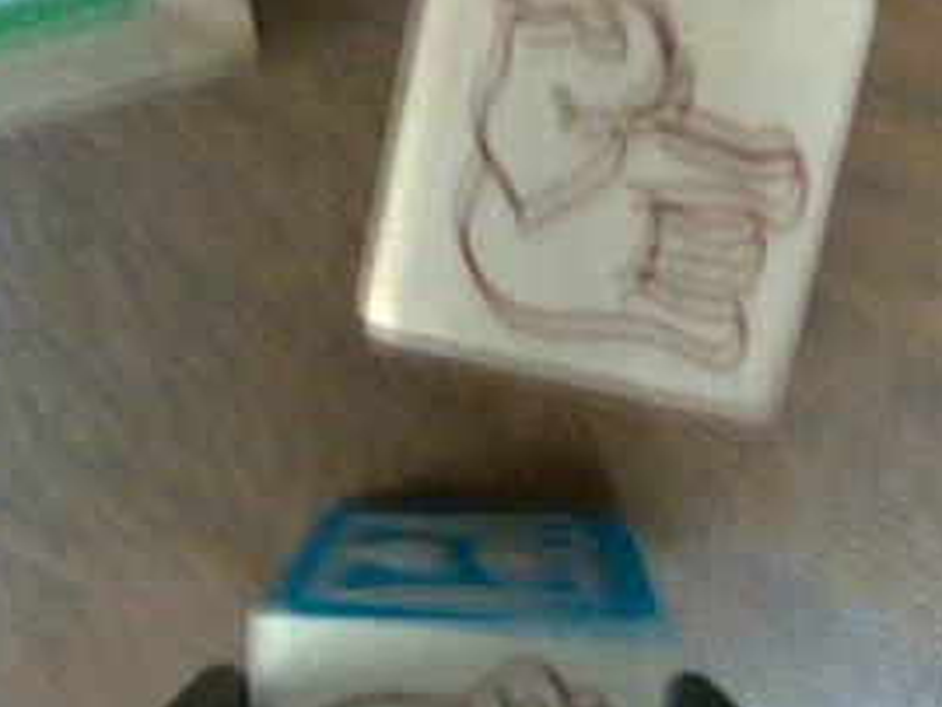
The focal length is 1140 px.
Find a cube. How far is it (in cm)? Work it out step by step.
Position in the image: (635, 50)
Opposite edges: (399, 109), (828, 195)
Size in pixels = √((828 - 399)² + (195 - 109)²) = 438 px
Actual size ≈ 3.0 cm
Depth = focal length · actual size / size in pixels = 1140 · 3.0 / 438 = 7.8 cm
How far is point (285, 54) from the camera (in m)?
0.109
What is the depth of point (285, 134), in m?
0.110
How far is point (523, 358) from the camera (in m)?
0.080
